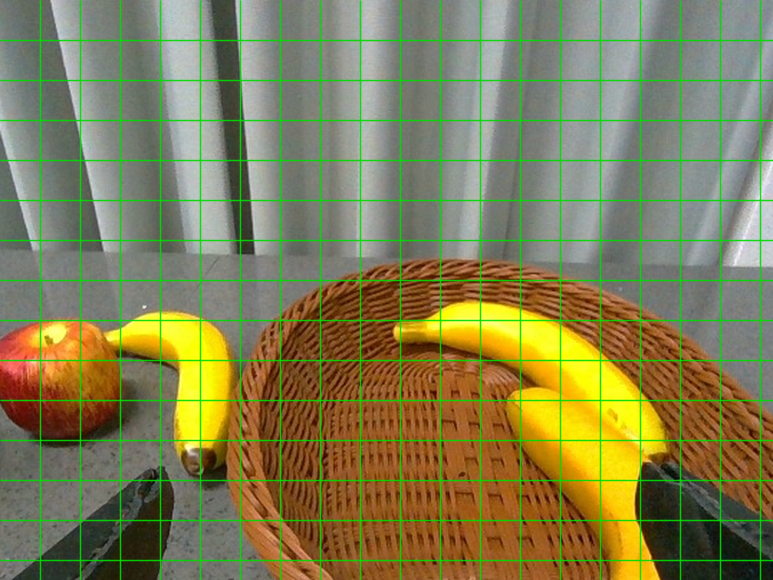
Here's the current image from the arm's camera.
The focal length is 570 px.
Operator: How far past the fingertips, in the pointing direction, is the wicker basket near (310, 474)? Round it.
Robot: around 16 centimetres
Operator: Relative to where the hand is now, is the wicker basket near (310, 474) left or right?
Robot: left
